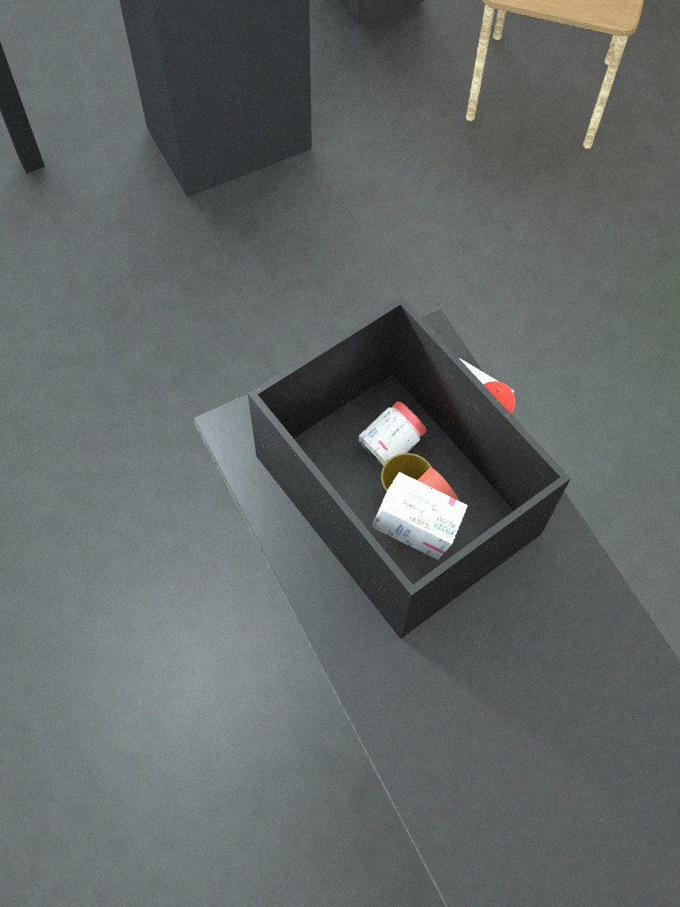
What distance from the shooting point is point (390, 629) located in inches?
62.80

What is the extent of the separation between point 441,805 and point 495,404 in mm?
602

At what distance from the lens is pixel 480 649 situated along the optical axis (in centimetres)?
158.3

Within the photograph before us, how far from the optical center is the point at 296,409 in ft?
5.432

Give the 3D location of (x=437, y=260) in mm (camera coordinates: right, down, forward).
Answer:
(288, -568, 2956)

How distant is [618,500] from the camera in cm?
262.3

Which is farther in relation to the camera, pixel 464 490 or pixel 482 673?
pixel 464 490

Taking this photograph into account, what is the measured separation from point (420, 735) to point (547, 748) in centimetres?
19.3

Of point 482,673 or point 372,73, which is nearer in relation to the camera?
point 482,673

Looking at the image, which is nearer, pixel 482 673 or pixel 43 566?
pixel 482 673

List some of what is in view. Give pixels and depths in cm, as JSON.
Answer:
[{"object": "box", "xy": [420, 515], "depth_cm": 145.6}]

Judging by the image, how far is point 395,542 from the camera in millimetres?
1656

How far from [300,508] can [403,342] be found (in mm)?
327

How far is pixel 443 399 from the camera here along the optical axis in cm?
167.1

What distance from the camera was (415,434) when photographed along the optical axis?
166.2cm

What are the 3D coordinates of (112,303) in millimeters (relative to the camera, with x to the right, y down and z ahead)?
(-654, -430, 2874)

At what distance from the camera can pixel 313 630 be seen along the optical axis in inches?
62.71

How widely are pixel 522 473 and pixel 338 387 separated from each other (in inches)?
13.58
